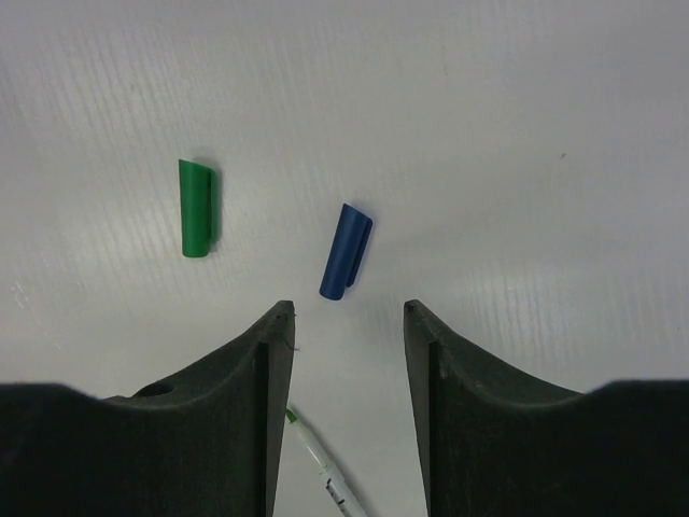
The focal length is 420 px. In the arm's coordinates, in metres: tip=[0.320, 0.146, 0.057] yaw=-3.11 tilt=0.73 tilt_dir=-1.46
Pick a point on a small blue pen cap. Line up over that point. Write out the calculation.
Small blue pen cap: pixel (352, 232)
Where the gripper would land: (356, 283)
Offset right in the picture ~ -0.001 m
Offset up in the picture ~ 0.024 m
Picture right, in the arm's axes = (cos(yaw), sin(yaw)) = (cos(-3.11), sin(-3.11)) = (-1.000, -0.032)
Picture up, in the arm's axes = (-sin(yaw), cos(yaw)) = (0.032, -1.000)
Move = offset right * picture right + offset up * picture up = -0.001 * (-1.000, -0.032) + 0.024 * (0.032, -1.000) = (0.002, -0.024) m
New position = tip + move = (0.320, 0.146) + (0.002, -0.024) = (0.322, 0.122) m
Length of the move = sqrt(0.002**2 + (-0.024)**2) = 0.024 m
Lined up before moving (within 0.02 m)? 0.024 >= 0.02, so no
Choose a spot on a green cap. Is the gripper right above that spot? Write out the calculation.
Green cap: pixel (197, 178)
Where the gripper would land: (356, 283)
Offset right in the picture ~ -0.066 m
Offset up in the picture ~ 0.047 m
Picture right, in the arm's axes = (cos(yaw), sin(yaw)) = (cos(-3.11), sin(-3.11)) = (-1.000, -0.032)
Picture up, in the arm's axes = (-sin(yaw), cos(yaw)) = (0.032, -1.000)
Move = offset right * picture right + offset up * picture up = -0.066 * (-1.000, -0.032) + 0.047 * (0.032, -1.000) = (0.068, -0.045) m
New position = tip + move = (0.320, 0.146) + (0.068, -0.045) = (0.388, 0.101) m
Length of the move = sqrt(0.068**2 + (-0.045)**2) = 0.082 m
Lined up (within 0.02 m)? 0.082 >= 0.02, so no
